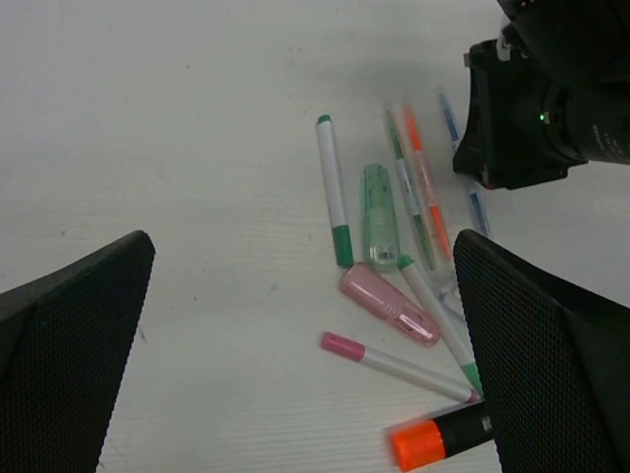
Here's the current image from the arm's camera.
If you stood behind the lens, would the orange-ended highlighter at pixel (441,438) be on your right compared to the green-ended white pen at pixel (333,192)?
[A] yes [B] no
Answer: A
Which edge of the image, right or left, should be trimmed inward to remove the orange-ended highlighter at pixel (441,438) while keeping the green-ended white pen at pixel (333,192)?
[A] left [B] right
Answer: B
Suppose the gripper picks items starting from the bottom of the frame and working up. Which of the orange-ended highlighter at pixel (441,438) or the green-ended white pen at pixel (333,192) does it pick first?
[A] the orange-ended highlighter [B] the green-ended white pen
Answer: A
